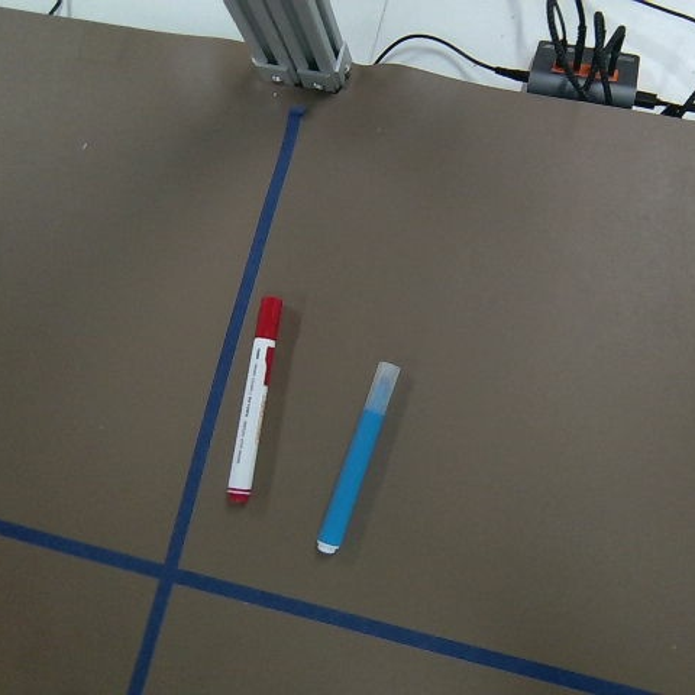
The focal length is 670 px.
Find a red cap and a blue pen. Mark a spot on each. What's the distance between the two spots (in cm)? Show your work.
Red cap: at (270, 307), depth ≈ 46.4 cm
Blue pen: at (340, 507), depth ≈ 43.8 cm
Gap in the image plane ≈ 14.3 cm
Depth gap = 46.4 - 43.8 = 2.6 cm
Total distance = √(gap in the image plane² + depth gap²) = √(14.3² + 2.6²) = 14.5 cm
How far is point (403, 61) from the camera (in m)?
0.625
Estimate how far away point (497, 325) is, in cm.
47.0
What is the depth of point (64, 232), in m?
0.498
